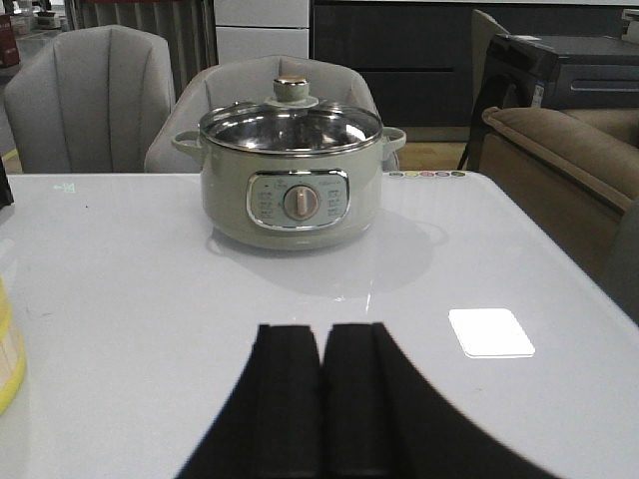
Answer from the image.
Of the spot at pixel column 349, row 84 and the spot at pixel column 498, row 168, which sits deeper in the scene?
From the camera's viewpoint, the farther of the spot at pixel column 349, row 84 and the spot at pixel column 498, row 168 is the spot at pixel column 498, row 168.
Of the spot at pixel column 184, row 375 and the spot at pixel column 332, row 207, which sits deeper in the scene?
From the camera's viewpoint, the farther of the spot at pixel column 184, row 375 and the spot at pixel column 332, row 207 is the spot at pixel column 332, row 207.
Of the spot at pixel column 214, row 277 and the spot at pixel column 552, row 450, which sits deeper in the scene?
From the camera's viewpoint, the farther of the spot at pixel column 214, row 277 and the spot at pixel column 552, row 450 is the spot at pixel column 214, row 277.
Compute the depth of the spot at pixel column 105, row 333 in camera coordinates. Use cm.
From the look of it, the spot at pixel column 105, row 333 is 48.7 cm from the camera.
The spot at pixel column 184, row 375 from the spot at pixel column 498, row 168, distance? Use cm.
The direct distance between the spot at pixel column 184, row 375 and the spot at pixel column 498, row 168 works out to 140.6 cm.
